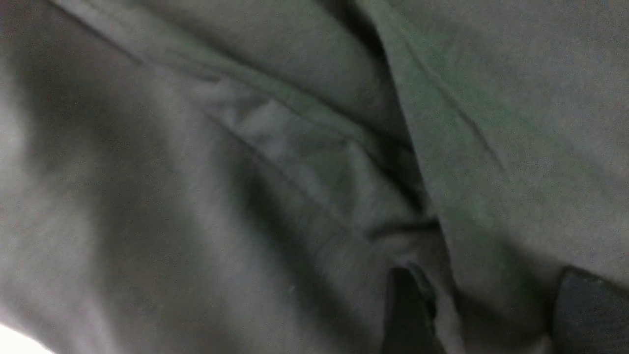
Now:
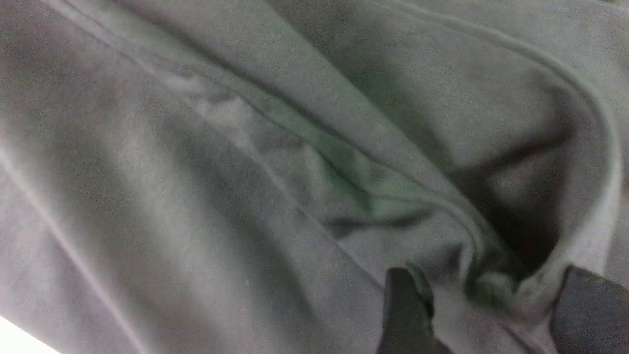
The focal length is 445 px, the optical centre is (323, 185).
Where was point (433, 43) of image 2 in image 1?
out of view
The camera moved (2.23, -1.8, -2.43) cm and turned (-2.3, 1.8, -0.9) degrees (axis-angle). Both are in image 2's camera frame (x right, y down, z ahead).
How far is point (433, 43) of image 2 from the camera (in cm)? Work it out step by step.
In image 1: out of view, so can't triangulate
Depth by eye: about 15.3 cm
